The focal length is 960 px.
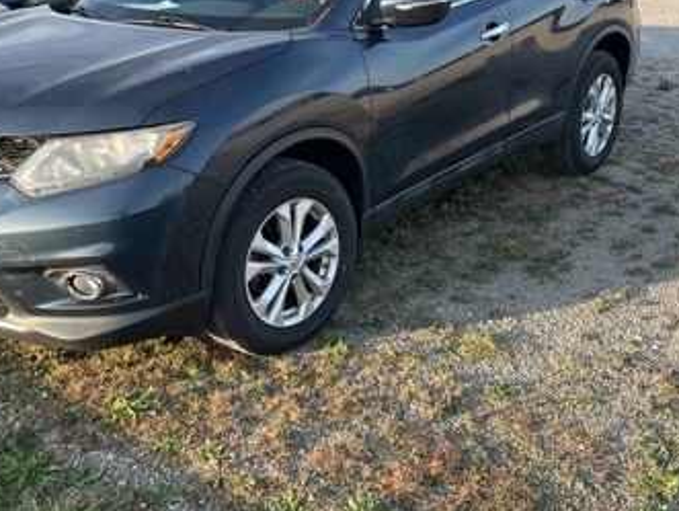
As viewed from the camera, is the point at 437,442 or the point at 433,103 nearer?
the point at 437,442

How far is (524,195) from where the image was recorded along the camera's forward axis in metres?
5.47

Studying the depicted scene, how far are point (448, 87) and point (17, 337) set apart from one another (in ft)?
6.89

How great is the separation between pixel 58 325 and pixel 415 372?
51.4 inches

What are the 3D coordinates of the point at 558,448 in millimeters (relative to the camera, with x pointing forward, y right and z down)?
(3178, 714, 624)

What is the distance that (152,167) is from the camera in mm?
3109

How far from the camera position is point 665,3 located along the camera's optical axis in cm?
1367

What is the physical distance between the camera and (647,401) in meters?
3.46

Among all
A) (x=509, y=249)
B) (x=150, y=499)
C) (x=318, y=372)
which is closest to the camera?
(x=150, y=499)

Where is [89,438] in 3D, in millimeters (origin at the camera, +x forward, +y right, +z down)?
(3232, -833, 605)

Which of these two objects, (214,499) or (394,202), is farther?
(394,202)

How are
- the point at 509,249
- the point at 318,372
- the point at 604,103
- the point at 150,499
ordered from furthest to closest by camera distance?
the point at 604,103 > the point at 509,249 > the point at 318,372 > the point at 150,499

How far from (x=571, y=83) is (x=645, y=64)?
14.0 ft

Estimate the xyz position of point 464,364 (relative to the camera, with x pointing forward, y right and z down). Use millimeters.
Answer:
(3687, 475, 410)

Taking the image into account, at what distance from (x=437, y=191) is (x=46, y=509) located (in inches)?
90.3

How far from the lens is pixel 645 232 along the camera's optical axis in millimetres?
4988

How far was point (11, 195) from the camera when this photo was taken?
3134mm

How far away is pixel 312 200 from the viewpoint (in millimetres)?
3640

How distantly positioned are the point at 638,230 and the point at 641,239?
4.6 inches

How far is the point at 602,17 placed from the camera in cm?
542

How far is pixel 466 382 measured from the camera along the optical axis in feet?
11.7

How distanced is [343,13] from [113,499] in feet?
6.62

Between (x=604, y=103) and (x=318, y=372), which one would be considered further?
(x=604, y=103)
